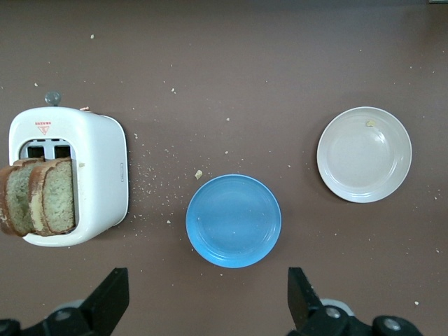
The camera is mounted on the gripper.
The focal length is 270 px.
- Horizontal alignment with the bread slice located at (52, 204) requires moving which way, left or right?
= left
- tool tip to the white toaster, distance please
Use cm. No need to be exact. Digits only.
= 38
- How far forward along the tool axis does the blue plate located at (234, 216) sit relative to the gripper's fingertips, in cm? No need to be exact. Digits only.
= 41
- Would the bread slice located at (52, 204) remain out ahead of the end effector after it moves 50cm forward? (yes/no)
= no
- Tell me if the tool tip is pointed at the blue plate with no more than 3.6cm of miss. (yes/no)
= no
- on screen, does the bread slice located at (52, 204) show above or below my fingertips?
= above
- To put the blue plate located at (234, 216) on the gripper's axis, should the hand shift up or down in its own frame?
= down
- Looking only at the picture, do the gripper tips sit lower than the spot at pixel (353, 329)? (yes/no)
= no
